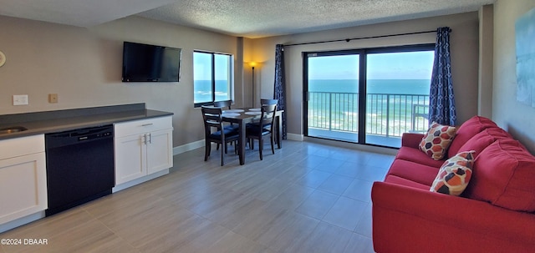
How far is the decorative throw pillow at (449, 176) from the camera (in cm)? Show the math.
Opposite edges: (466, 151), (445, 194)
True size ≈ 30.6 cm
Size in pixels = sqrt((466 - 445)^2 + (194 - 151)^2) = 48 px
Focal length ≈ 290 px
Depth = focal length * true size / size in pixels = 290 * 30.6 / 48 = 184.9 cm
